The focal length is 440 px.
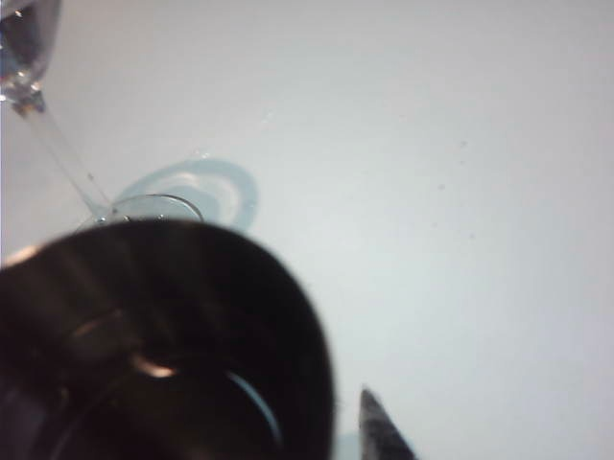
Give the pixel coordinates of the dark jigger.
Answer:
(144,334)

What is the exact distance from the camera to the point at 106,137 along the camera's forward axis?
11.08 inches

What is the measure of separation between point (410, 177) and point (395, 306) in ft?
0.25

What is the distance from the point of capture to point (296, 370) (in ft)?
0.56

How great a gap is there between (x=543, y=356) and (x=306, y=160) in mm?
147

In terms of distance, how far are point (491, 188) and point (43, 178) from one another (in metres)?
0.25

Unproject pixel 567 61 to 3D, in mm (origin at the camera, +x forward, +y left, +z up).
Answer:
(269, -156, 103)

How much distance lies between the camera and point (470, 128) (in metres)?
0.24

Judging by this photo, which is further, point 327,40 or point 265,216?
point 327,40

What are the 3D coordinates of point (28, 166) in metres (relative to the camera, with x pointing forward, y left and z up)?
(0.272, 0.177, 0.039)

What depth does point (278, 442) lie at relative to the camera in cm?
15.3

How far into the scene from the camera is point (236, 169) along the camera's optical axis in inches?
9.62

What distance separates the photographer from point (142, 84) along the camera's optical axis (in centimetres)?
32.0

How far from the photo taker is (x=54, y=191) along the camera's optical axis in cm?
25.3

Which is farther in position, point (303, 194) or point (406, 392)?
point (303, 194)

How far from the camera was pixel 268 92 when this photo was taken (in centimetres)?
29.1

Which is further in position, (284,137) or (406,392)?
(284,137)

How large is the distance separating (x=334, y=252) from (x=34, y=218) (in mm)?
169
